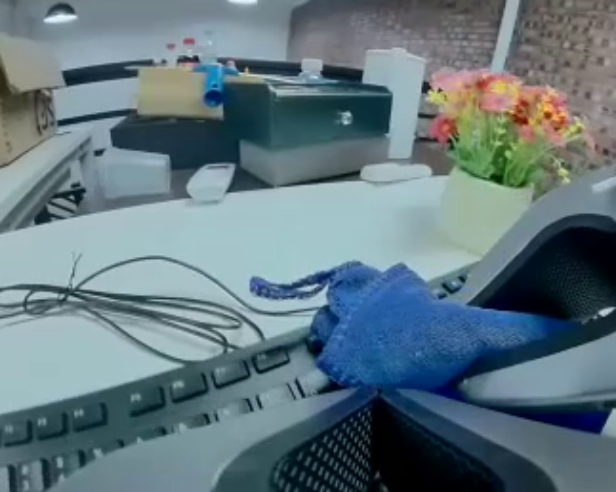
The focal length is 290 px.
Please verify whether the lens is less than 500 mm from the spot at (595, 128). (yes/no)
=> no
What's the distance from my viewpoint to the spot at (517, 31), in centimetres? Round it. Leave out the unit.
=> 141
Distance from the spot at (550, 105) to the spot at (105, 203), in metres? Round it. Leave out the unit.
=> 0.53
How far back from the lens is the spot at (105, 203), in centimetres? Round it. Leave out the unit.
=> 36
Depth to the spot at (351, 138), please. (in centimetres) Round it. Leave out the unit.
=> 43
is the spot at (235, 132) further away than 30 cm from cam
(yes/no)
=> yes
